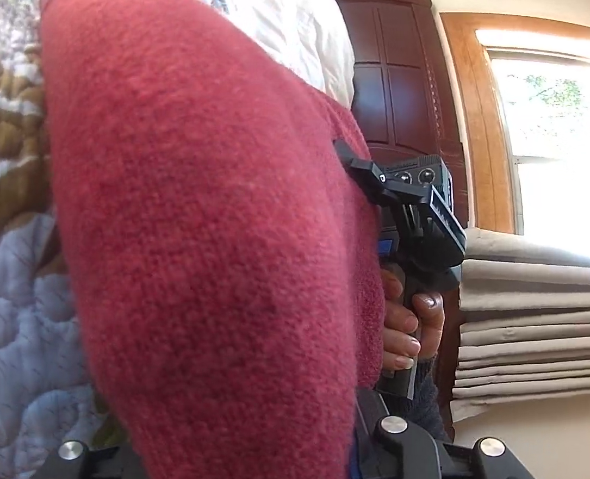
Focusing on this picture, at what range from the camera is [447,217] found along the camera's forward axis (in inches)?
7.98

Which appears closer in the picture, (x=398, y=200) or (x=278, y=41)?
(x=398, y=200)

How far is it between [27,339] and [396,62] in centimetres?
127.2

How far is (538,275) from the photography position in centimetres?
78.1

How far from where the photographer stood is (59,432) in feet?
0.268

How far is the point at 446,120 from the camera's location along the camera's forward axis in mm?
1006

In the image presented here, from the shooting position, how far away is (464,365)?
2.850ft

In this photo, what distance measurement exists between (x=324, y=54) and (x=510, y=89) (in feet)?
2.908

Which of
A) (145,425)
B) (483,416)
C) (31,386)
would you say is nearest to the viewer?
(145,425)

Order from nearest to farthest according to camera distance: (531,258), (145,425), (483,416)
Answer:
(145,425)
(531,258)
(483,416)

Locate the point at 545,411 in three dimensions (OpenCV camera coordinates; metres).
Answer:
(0.932, 0.589, 0.837)

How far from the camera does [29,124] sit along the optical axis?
0.300 ft

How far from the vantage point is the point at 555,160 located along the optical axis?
986 mm

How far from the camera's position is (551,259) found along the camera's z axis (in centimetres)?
76.9

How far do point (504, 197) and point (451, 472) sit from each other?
3.737 feet

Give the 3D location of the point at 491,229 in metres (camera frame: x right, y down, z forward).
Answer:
(0.647, -0.048, 0.966)

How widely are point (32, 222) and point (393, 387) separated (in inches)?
9.77

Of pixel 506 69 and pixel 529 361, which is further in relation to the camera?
pixel 506 69

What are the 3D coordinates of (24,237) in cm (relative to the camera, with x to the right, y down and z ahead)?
(-9.1, -0.4, 8.6)

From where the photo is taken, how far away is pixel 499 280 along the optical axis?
2.732ft

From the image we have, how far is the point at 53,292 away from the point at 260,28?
0.699 metres

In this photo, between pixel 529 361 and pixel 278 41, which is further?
pixel 529 361

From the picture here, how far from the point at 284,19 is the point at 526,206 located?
3.341ft
